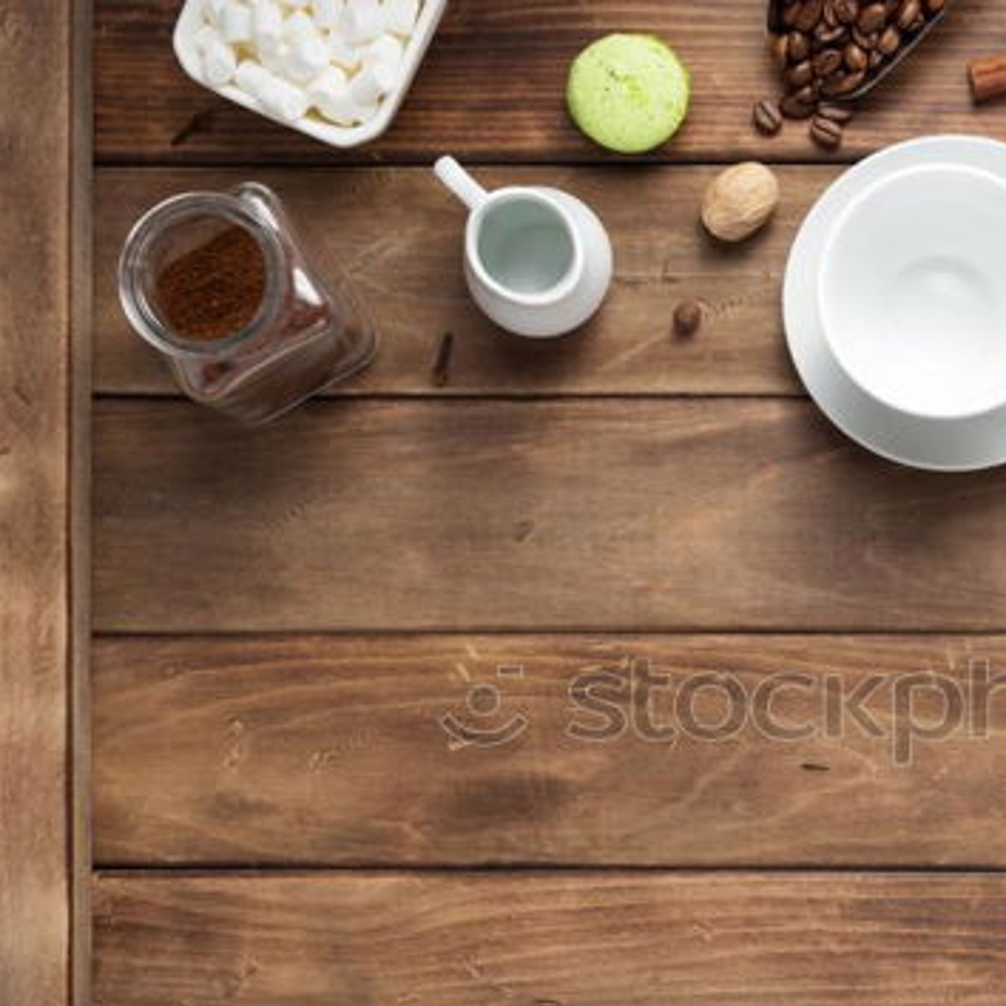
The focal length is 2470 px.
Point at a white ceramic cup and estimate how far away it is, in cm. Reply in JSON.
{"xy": [947, 296], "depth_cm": 101.4}
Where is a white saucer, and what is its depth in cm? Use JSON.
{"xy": [981, 427], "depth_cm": 100.1}
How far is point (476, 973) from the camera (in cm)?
103.7
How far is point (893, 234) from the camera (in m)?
1.002
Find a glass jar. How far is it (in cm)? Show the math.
Location: (277, 294)
Edge pixels: (137, 223), (342, 379)
Span in the image = √((342 − 137)² + (379 − 223)²) = 258 px
Physical span ≈ 10.2 cm
Distance = focal length × physical span ÷ span in the image = 2470 × 10.2 ÷ 258 = 97.7 cm
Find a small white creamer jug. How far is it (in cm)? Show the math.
Location: (532, 254)
Edge pixels: (439, 163), (592, 314)
Span in the image = √((592 − 439)² + (314 − 163)²) = 215 px
Physical span ≈ 8.7 cm
Distance = focal length × physical span ÷ span in the image = 2470 × 8.7 ÷ 215 = 99.9 cm
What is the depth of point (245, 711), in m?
1.033
